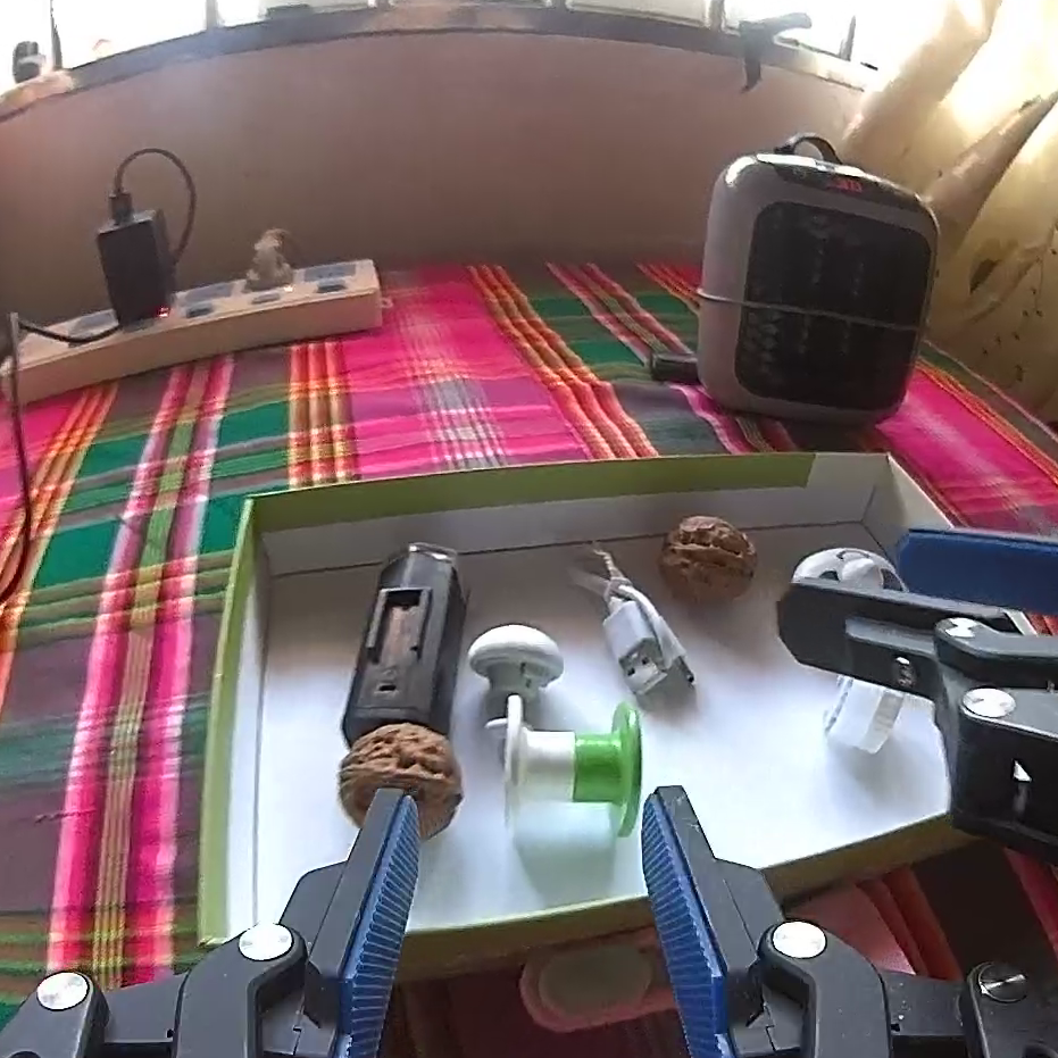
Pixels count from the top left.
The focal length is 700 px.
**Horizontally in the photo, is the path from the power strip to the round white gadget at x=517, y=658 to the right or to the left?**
Right

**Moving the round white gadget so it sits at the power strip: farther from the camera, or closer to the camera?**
Farther

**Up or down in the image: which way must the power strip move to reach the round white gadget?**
Down

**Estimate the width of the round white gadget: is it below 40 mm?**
Yes

